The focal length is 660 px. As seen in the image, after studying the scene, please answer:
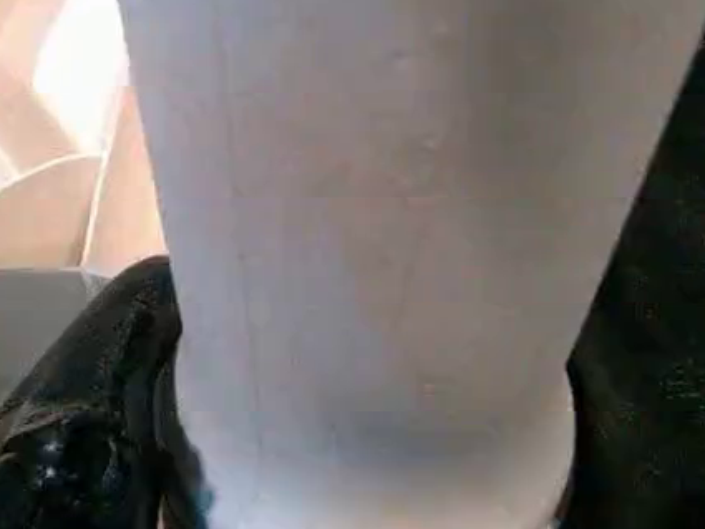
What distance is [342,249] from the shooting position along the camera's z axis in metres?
0.050

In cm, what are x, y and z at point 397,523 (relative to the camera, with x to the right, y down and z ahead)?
(0.5, 2.8, 7.2)

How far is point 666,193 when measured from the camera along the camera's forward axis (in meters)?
0.284

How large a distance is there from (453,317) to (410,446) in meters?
0.017

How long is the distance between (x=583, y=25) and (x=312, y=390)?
0.123 ft

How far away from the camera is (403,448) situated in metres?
0.065

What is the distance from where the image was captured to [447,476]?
69 mm

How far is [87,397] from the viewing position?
0.071m

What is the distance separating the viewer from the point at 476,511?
0.074m

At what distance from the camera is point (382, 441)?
64 millimetres

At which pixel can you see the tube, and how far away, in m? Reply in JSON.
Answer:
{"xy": [369, 184], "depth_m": 0.047}

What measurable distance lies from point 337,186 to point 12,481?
1.81 inches

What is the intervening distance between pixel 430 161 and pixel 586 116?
0.036 ft

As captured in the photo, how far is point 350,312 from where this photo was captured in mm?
54

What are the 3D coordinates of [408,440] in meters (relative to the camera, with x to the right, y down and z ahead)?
(0.005, 0.017, 0.064)
